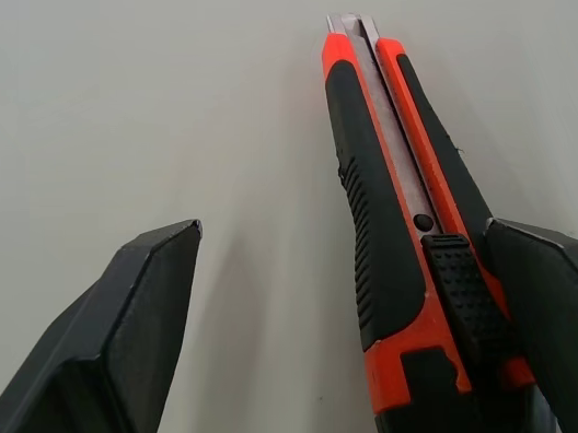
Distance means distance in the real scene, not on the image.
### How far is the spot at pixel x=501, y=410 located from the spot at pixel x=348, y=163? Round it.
7 centimeters

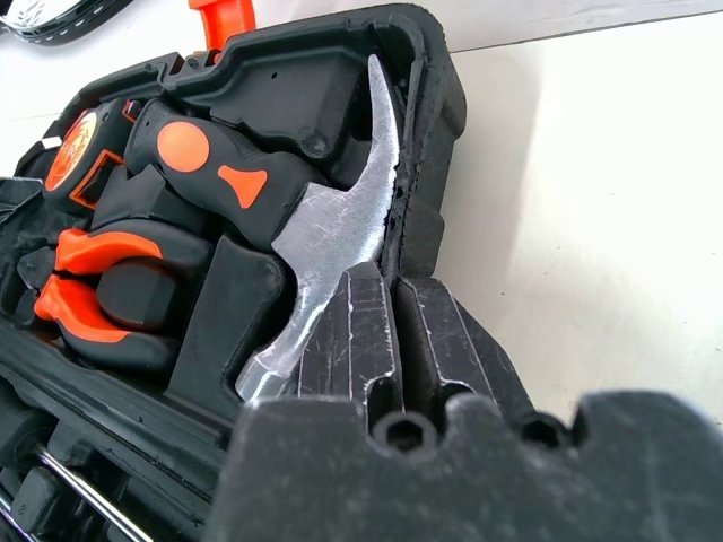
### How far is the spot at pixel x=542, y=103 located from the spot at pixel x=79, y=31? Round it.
40 centimeters

